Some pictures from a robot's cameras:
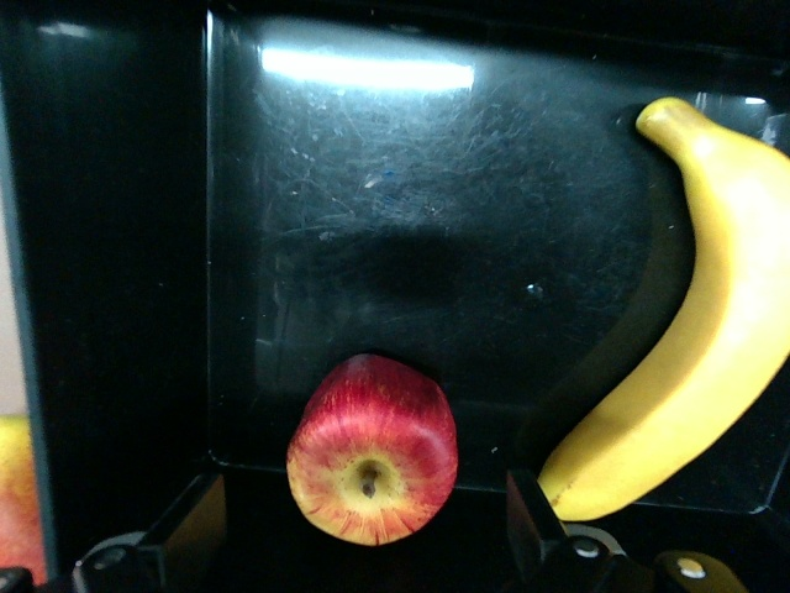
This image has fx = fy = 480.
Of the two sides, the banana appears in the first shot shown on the right.
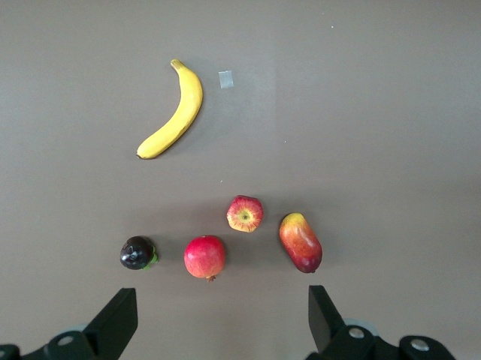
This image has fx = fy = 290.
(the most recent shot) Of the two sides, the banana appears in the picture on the left.
